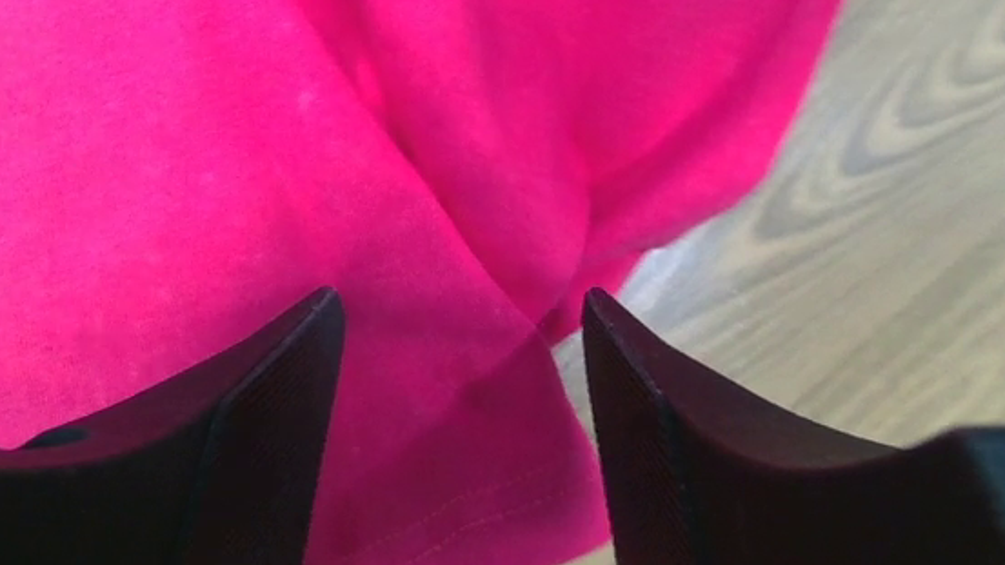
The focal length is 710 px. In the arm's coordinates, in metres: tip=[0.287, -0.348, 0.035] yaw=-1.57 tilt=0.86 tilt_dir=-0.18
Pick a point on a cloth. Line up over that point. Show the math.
Cloth: pixel (433, 42)
Spot straight below the gripper: (457, 305)
Offset right in the image ~ -0.005 m
Offset up in the image ~ 0.052 m
Image right, in the arm's axes = (cos(yaw), sin(yaw)) = (cos(-1.57), sin(-1.57)) = (0.001, -1.000)
Image up, in the arm's axes = (-sin(yaw), cos(yaw)) = (1.000, 0.001)
Move = offset right * image right + offset up * image up = -0.005 * (0.001, -1.000) + 0.052 * (1.000, 0.001) = (0.052, 0.005) m
Target = tip + move = (0.287, -0.348) + (0.052, 0.005) = (0.339, -0.343) m
Length of the move = sqrt(0.052**2 + 0.005**2) = 0.052 m
Lined up before moving (within 0.02 m)? 0.052 >= 0.02, so no
